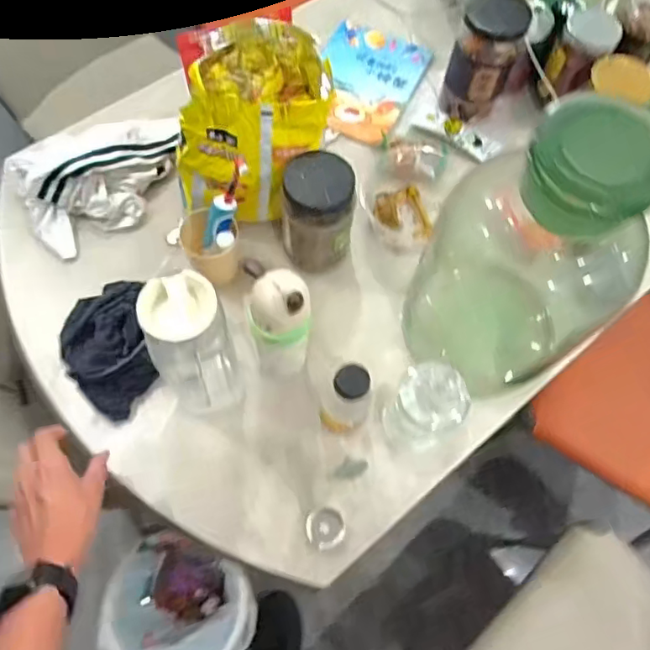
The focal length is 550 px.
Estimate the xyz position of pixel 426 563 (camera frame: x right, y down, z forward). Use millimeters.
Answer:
(246, 579, 1343)

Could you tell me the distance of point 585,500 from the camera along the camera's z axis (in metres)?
1.423

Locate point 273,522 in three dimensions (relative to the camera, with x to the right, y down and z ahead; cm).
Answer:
(-6.4, 24.4, 68.1)

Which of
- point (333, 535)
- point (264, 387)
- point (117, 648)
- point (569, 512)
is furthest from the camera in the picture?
point (569, 512)

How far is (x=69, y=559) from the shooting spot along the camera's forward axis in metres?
0.492

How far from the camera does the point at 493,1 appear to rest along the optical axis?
0.805 meters

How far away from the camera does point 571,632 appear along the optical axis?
924 millimetres

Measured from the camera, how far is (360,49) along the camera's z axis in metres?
0.999

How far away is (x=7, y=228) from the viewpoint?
31.63 inches

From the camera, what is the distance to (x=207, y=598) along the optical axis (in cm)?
120.2

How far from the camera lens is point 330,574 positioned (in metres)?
0.658

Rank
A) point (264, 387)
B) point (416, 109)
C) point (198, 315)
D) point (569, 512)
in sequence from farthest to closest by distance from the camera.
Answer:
1. point (569, 512)
2. point (416, 109)
3. point (264, 387)
4. point (198, 315)

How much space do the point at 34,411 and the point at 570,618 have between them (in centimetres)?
94.9

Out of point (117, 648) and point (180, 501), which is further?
point (117, 648)

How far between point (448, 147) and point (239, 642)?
0.993m

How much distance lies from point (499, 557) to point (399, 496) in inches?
37.31

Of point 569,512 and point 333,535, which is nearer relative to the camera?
point 333,535

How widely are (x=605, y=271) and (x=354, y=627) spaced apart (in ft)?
3.442

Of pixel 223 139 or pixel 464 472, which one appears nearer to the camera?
pixel 223 139

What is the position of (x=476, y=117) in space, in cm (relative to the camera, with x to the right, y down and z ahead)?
(26.9, -36.9, 98.0)

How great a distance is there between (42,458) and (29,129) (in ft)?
3.516

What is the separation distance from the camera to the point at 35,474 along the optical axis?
0.528 metres

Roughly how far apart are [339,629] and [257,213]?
100.6 cm
